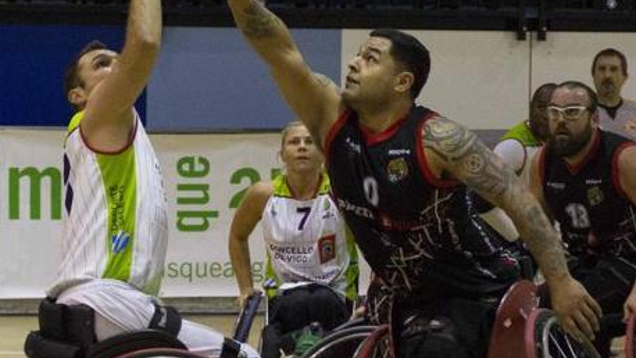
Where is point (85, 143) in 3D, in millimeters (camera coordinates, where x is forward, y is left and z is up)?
(6069, 749, 114)

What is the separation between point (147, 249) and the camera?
606 centimetres

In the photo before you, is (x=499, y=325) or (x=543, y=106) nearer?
(x=499, y=325)

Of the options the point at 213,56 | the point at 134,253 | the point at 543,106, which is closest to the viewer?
the point at 134,253

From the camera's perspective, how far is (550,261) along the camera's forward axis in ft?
20.4

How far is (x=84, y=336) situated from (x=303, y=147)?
10.7 feet

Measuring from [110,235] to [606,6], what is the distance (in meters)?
11.9

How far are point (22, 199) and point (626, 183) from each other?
6.96m

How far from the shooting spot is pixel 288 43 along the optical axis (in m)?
6.26

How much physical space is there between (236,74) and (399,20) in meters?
1.50

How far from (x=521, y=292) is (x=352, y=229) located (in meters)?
0.63

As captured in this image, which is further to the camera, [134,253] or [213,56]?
[213,56]

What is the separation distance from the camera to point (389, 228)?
6.32m

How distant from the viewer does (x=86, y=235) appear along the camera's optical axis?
6.06m

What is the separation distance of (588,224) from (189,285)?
6.34 metres

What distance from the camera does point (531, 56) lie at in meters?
16.7

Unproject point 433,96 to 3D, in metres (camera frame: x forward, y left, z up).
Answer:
(16.57, -1.02, 0.73)

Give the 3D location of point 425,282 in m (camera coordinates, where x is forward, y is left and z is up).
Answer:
(6.44, -0.37, -0.35)

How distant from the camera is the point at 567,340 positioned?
270 inches

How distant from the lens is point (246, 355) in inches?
236

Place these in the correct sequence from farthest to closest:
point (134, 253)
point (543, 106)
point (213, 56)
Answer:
point (213, 56)
point (543, 106)
point (134, 253)

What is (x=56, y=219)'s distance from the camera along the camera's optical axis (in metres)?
14.6

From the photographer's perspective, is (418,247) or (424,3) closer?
(418,247)
